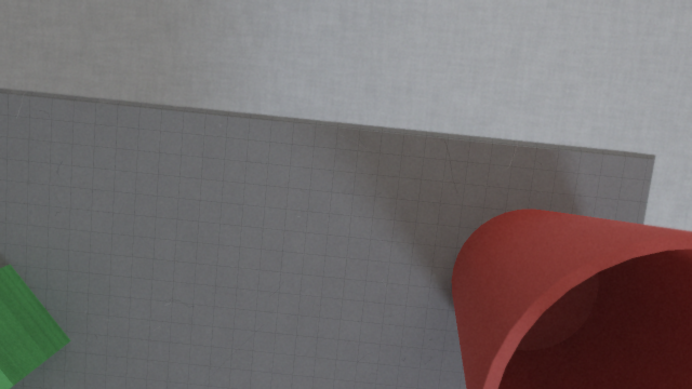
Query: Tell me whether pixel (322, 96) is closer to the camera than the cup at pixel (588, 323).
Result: No
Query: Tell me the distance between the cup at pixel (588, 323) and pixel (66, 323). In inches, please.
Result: 9 inches
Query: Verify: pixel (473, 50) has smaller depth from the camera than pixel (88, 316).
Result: No
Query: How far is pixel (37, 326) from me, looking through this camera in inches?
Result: 9 inches
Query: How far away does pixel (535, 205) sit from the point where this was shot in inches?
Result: 9 inches
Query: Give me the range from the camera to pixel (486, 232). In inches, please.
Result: 8 inches
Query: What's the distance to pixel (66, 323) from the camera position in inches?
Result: 10 inches
